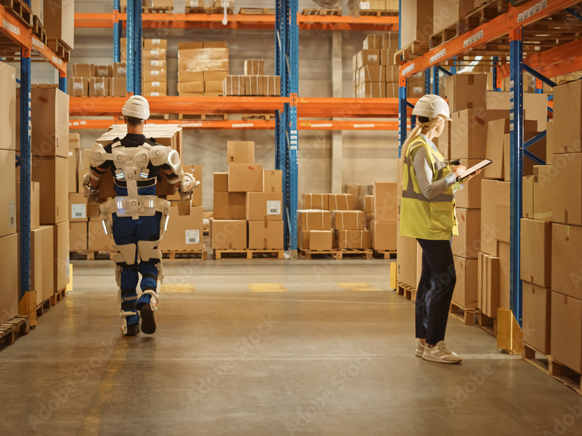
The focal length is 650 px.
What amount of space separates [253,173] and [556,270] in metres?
7.68

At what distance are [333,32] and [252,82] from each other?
525 centimetres

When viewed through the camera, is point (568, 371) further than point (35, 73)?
No

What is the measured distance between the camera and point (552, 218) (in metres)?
4.57

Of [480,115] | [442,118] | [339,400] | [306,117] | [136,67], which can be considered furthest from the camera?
[306,117]

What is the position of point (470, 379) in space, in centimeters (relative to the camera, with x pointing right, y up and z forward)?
(122, -111, 452)

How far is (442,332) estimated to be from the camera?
4.88m

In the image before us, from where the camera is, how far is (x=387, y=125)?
15.5 meters

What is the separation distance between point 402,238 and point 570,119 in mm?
3801

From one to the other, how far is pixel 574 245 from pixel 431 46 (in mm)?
3491

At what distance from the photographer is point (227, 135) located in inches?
649

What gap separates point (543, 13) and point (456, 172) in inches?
53.4

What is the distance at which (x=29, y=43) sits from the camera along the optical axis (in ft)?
19.6

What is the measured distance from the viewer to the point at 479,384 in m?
4.41

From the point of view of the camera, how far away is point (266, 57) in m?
16.5

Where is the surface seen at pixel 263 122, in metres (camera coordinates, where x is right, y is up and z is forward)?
(-0.65, 2.22, 15.23)

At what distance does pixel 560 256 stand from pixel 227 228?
8.00 metres

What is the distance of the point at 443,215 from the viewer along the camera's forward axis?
464 centimetres

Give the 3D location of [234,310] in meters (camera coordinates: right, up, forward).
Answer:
(-0.61, -1.00, 7.03)

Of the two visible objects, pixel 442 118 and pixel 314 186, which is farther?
pixel 314 186

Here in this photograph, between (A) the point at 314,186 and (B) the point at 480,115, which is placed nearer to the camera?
(B) the point at 480,115

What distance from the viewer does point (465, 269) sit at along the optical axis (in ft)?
20.8

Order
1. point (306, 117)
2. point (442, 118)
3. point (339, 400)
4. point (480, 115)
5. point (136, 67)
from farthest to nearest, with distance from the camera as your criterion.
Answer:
point (306, 117) > point (136, 67) > point (480, 115) > point (442, 118) > point (339, 400)
